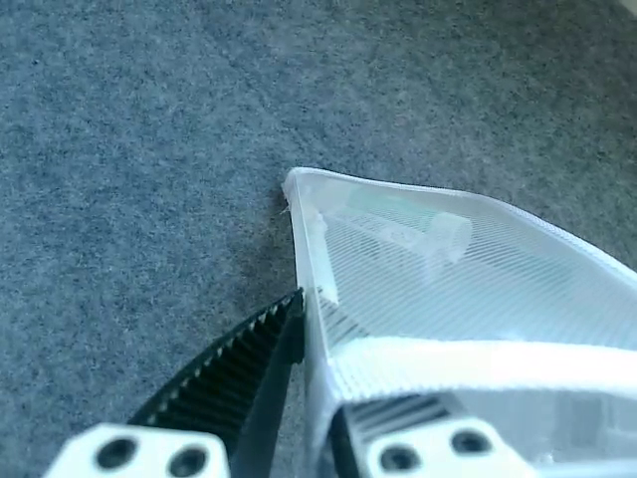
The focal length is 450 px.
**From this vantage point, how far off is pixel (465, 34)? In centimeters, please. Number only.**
33.6

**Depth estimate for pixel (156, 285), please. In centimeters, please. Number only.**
25.1

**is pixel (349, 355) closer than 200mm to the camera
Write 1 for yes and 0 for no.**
1

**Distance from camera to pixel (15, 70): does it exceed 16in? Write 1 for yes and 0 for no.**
0

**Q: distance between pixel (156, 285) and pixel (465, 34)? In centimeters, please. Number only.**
28.0

